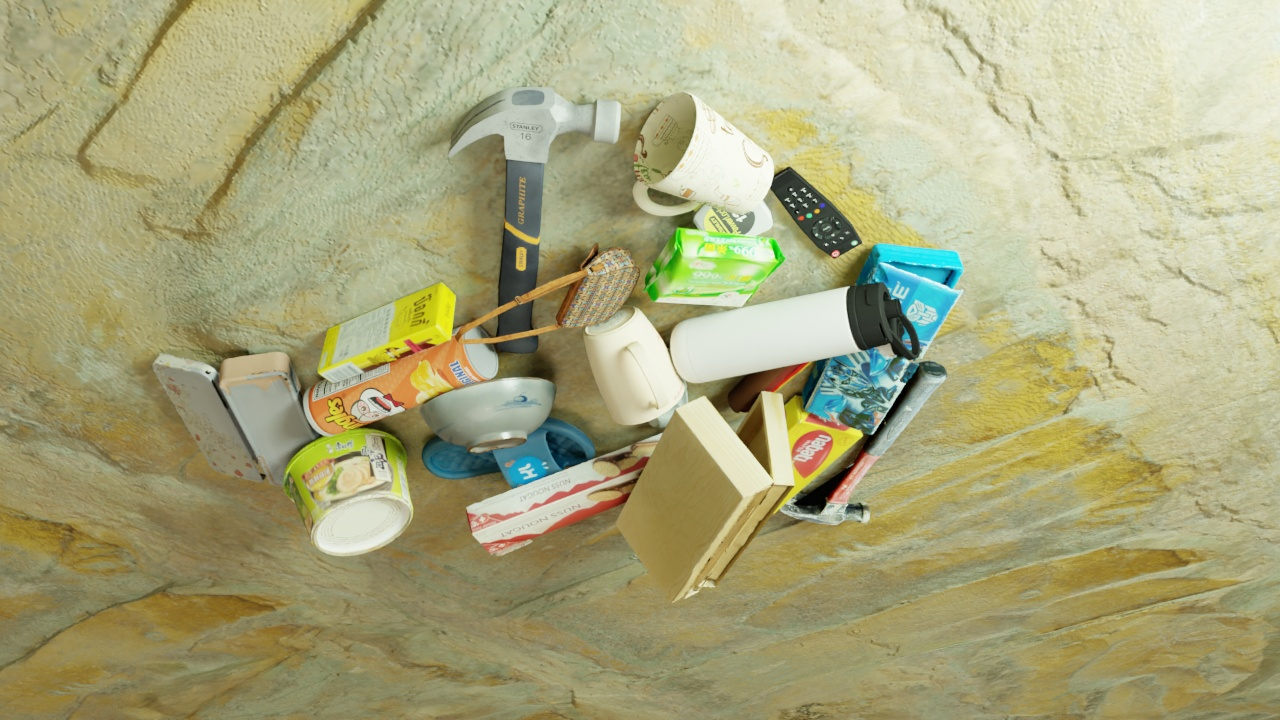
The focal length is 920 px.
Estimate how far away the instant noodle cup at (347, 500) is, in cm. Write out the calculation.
Edge pixels: (285, 490), (409, 490)
Actual size across the view ≈ 14.7 cm
Apparent size = 409 − 285 = 124 px
Distance from the camera = focal length × actual size ÷ apparent size = 920 × 14.7 ÷ 124 = 109.1 cm
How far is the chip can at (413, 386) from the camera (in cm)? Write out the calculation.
Edge pixels: (306, 417), (497, 354)
Actual size across the view ≈ 21.6 cm
Apparent size = √((497 − 306)² + (417 − 354)²) = 201 px
Distance from the camera = focal length × actual size ÷ apparent size = 920 × 21.6 ÷ 201 = 98.9 cm
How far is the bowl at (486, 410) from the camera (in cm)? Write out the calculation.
Edge pixels: (423, 418), (554, 391)
Actual size across the view ≈ 14.7 cm
Apparent size = √((554 − 423)² + (418 − 391)²) = 134 px
Distance from the camera = focal length × actual size ÷ apparent size = 920 × 14.7 ÷ 134 = 100.9 cm
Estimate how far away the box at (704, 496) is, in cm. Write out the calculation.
Edge pixels: (779, 393), (642, 564)
Actual size across the view ≈ 25.1 cm
Apparent size = √((779 − 642)² + (564 − 393)²) = 219 px
Distance from the camera = focal length × actual size ÷ apparent size = 920 × 25.1 ÷ 219 = 105.4 cm
